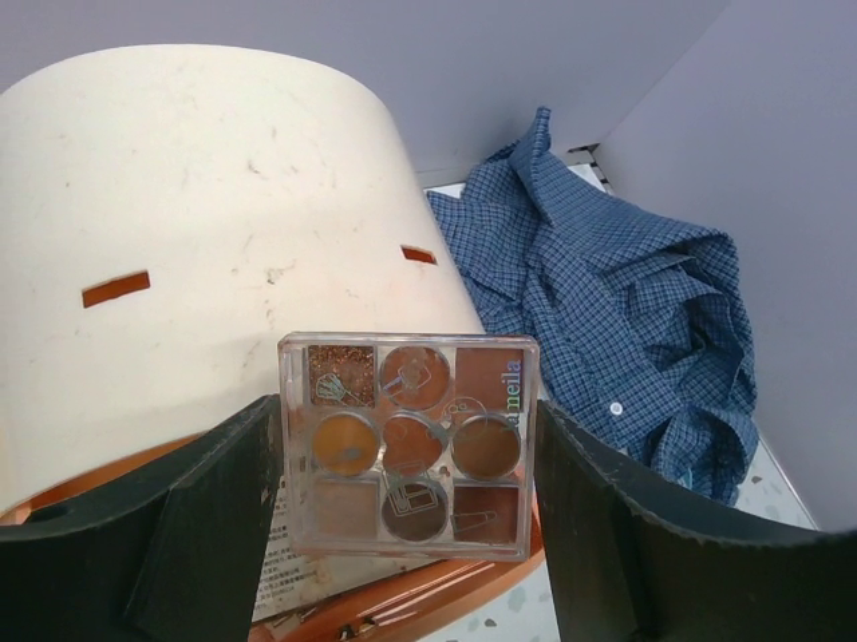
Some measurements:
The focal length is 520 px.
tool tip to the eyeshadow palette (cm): 1.2
